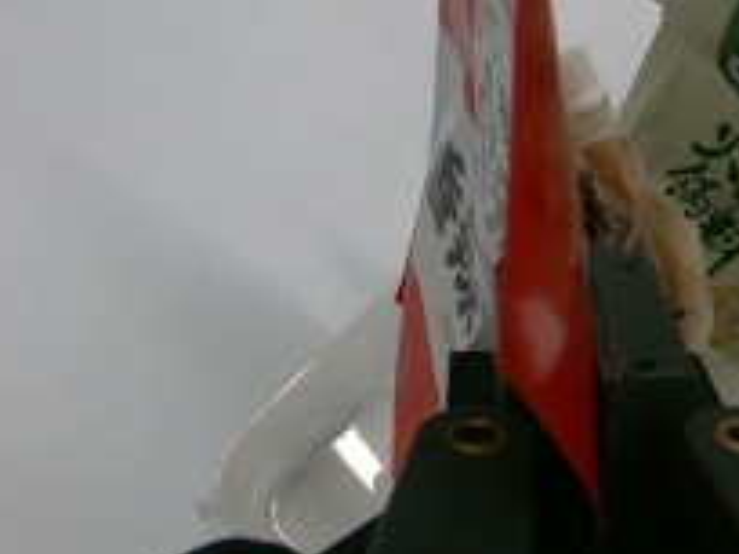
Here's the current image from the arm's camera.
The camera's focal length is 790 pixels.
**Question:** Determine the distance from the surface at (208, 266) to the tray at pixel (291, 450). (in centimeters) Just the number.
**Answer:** 9.9

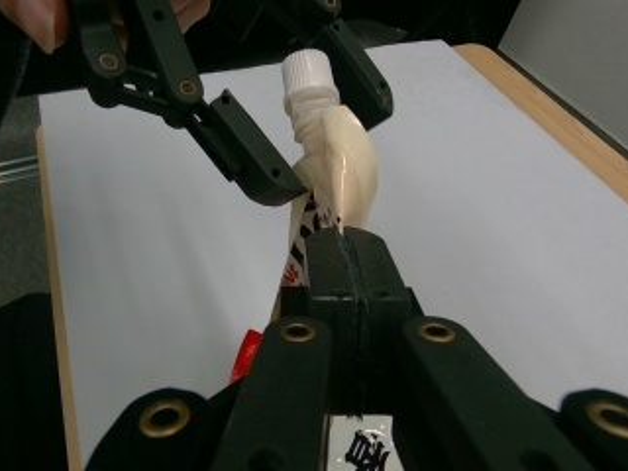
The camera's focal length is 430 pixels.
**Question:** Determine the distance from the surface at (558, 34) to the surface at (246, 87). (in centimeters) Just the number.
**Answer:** 139.3

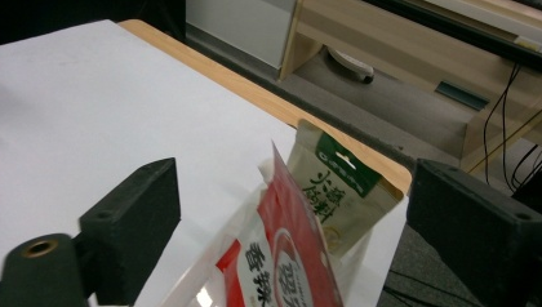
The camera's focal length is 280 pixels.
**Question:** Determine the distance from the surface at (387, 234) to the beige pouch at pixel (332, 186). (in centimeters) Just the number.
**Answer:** 16.8

